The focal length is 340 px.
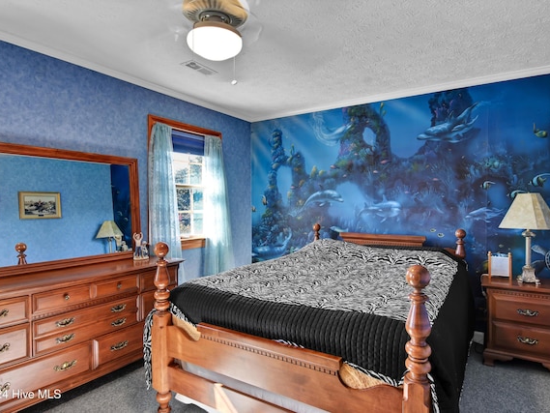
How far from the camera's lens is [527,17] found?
84.7 inches

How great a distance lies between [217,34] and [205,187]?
2423 millimetres

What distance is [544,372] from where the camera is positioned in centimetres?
256

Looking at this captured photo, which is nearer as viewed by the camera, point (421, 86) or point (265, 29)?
point (265, 29)

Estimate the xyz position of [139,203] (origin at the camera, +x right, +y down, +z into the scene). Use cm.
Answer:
(-131, -3, 333)

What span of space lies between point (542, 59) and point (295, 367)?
3.14m

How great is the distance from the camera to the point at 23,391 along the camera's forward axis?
83.6 inches

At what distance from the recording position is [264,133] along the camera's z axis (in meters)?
4.70

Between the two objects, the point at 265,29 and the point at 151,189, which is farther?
the point at 151,189

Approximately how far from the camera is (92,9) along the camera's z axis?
2.10 m

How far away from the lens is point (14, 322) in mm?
2100

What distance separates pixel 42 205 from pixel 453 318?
2958 mm

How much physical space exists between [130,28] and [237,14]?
83 cm

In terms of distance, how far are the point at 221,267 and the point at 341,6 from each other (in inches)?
123

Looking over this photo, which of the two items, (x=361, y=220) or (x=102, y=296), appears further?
(x=361, y=220)

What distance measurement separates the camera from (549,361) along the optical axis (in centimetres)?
250

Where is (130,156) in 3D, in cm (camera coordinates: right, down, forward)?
(-138, -48, 330)

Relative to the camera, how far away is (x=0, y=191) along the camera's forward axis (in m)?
2.45

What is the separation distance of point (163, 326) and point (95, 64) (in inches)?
90.5

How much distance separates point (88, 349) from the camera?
245 cm

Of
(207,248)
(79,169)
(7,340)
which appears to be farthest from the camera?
(207,248)

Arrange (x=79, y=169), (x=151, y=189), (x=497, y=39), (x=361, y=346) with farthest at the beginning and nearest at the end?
(x=151, y=189) > (x=79, y=169) > (x=497, y=39) > (x=361, y=346)

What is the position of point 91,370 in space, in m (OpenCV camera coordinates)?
(-1.32, 1.18, 2.47)
